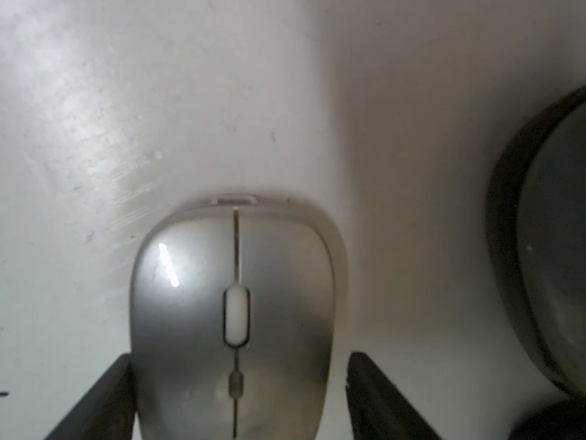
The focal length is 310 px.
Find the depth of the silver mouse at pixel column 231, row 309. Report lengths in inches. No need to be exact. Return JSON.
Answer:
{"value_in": 3}
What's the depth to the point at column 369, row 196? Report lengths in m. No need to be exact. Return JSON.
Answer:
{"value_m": 0.10}
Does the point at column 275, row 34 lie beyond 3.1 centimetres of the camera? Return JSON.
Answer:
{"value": true}
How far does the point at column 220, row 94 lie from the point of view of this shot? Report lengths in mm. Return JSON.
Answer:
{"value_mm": 74}
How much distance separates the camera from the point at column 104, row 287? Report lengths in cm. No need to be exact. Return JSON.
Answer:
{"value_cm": 9}
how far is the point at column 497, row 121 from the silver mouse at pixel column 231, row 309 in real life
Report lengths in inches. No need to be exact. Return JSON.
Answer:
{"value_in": 4}
